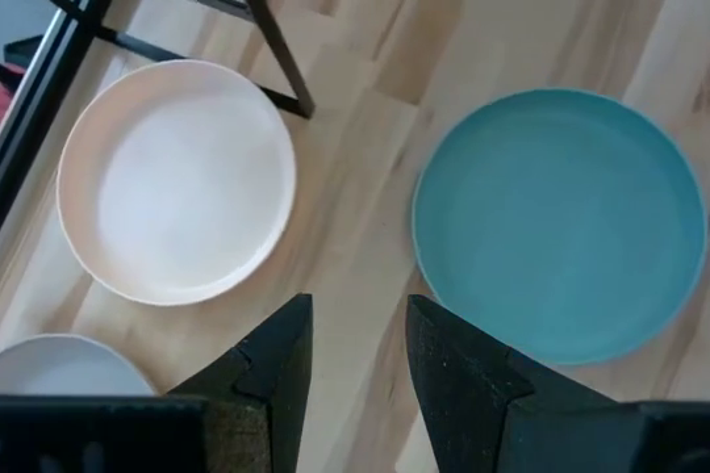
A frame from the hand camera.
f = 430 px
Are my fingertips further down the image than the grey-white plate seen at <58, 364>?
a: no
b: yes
a
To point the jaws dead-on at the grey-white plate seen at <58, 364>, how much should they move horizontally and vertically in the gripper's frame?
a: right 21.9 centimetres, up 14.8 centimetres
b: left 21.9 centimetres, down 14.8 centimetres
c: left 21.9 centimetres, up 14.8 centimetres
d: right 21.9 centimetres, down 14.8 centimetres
b
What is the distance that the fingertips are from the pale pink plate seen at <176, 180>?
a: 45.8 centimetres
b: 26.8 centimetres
b
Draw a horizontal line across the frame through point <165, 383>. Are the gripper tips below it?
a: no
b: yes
a
